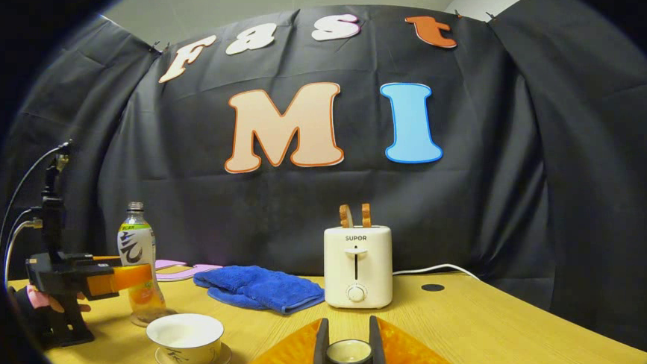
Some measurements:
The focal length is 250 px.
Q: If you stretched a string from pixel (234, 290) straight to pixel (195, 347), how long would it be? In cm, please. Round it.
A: 33 centimeters or so.
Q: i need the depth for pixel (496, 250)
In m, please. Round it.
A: It's about 0.57 meters away.
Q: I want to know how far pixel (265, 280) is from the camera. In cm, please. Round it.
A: 48 centimeters or so.
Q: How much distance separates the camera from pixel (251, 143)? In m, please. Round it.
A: The camera is 0.76 meters from pixel (251, 143).
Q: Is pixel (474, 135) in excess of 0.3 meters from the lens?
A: Yep.
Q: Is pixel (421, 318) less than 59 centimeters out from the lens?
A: Yep.
